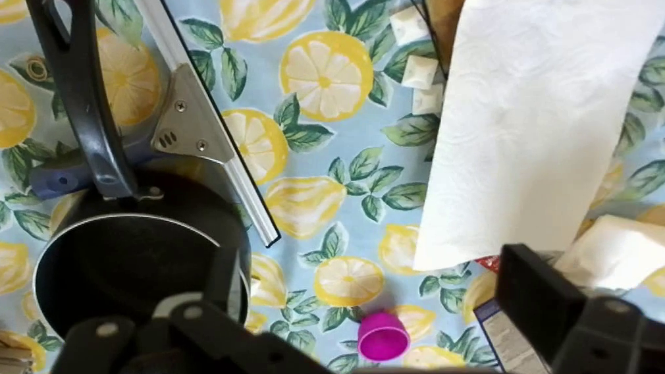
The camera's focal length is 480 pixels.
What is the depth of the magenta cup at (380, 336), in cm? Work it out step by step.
Real span ≈ 5.6 cm
Endpoints: (358, 336), (409, 336)
Span in the image = 409 - 358 = 51 px
Distance from the camera = focal length × real span / span in the image = 480 × 5.6 / 51 = 52.7 cm
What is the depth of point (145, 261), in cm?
47.0
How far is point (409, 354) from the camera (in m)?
0.59
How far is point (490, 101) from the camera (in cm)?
41.5
